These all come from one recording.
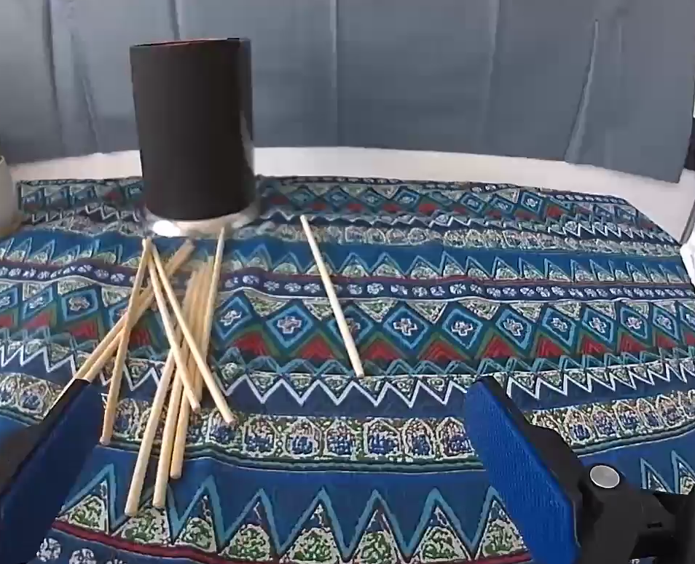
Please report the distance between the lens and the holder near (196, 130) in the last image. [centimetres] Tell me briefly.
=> Around 32.8 centimeters.
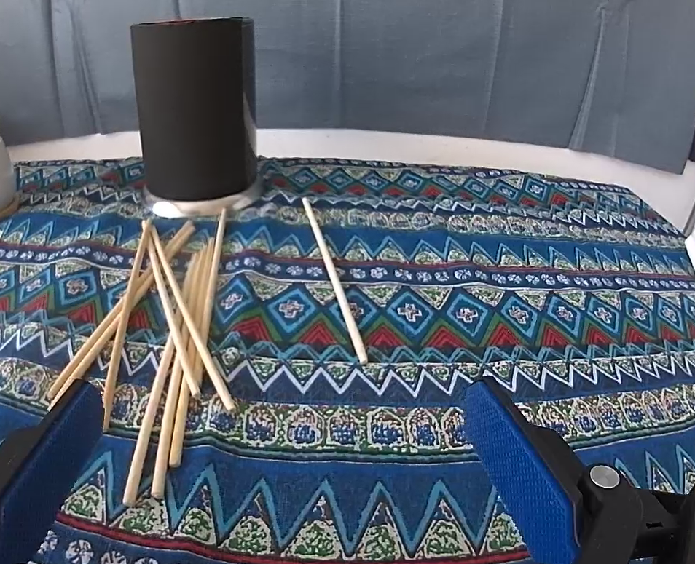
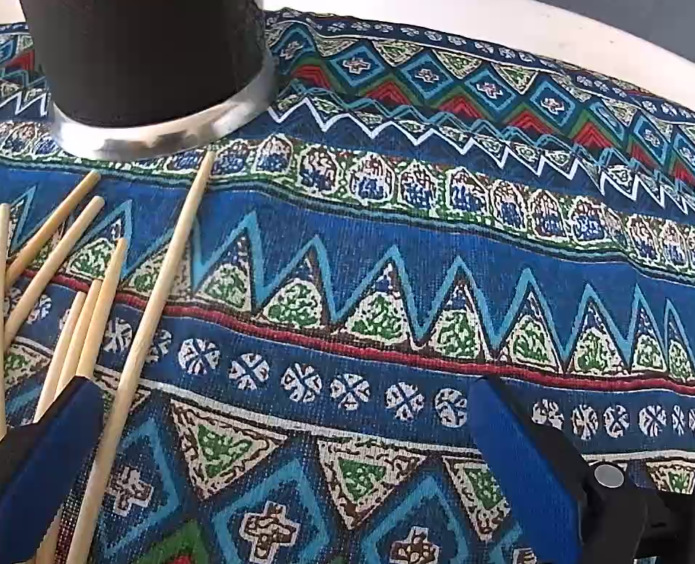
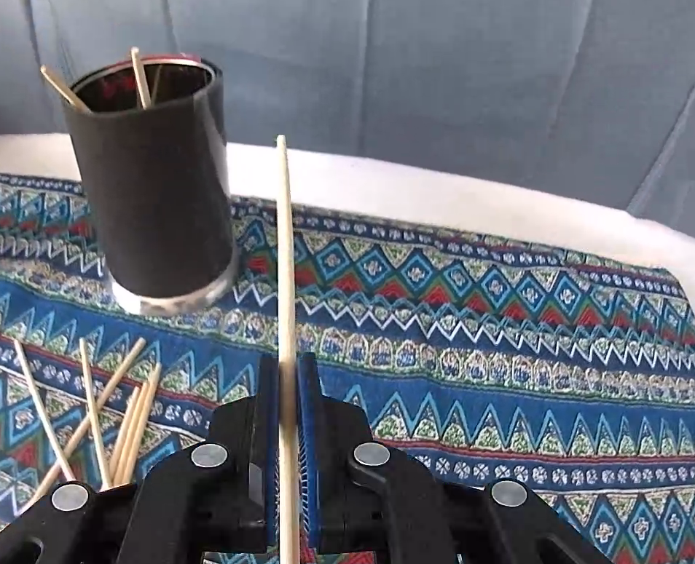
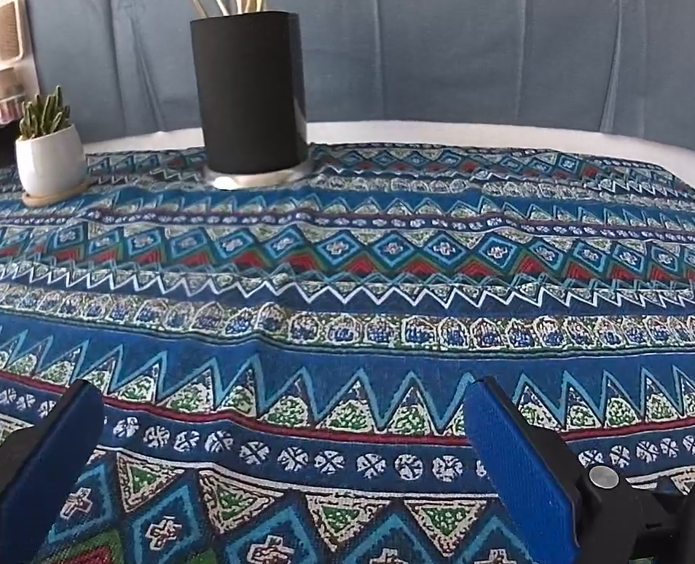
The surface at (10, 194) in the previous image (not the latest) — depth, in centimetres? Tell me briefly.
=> 39.4 centimeters from the camera.
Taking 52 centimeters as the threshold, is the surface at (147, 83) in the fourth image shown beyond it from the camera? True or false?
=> False
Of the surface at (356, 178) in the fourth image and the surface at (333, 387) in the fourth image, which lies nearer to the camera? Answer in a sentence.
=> The surface at (333, 387) in the fourth image is closest.
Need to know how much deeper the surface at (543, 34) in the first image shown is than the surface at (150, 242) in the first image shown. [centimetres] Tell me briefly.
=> 15.9 centimeters farther.
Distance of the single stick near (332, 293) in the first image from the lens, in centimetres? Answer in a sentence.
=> The depth is 29.6 centimeters.
